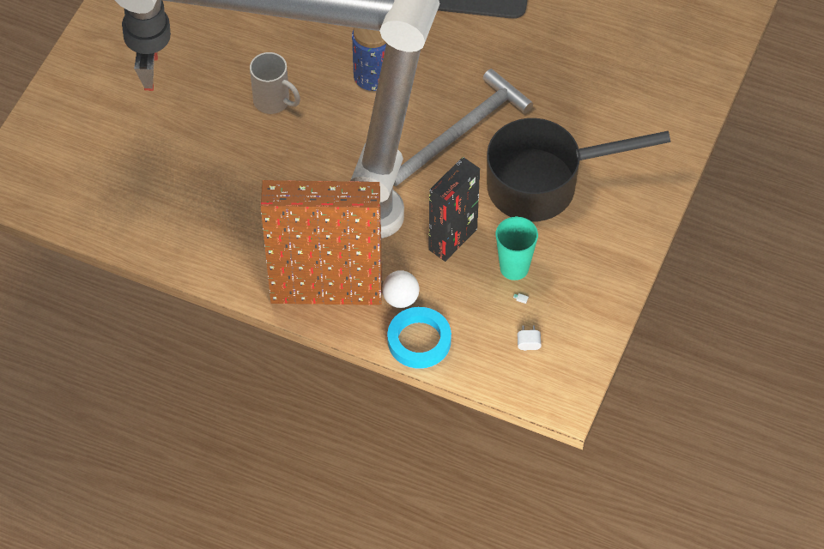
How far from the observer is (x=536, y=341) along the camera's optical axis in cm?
388.0

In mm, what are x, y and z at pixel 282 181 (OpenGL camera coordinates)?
(-218, 157, -3713)

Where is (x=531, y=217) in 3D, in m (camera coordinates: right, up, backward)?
(0.220, 0.105, -4.032)

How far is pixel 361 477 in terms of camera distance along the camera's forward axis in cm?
476.6

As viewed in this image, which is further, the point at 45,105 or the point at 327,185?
the point at 45,105

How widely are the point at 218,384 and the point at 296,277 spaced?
3.499 feet

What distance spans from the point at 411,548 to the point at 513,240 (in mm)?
977

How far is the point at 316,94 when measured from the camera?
4.201 metres

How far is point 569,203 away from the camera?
4.064 m

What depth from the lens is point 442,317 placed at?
12.820ft

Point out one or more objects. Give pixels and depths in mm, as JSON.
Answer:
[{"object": "mug", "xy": [271, 83], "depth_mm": 4097}, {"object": "pot", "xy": [543, 165], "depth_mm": 4107}]

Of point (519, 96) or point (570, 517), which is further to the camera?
point (570, 517)

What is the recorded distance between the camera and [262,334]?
4.958 meters

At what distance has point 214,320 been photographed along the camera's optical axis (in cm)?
497.7

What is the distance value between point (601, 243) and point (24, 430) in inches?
59.02

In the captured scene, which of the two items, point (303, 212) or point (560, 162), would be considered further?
point (560, 162)

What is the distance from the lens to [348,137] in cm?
414.7

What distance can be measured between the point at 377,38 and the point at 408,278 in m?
0.486
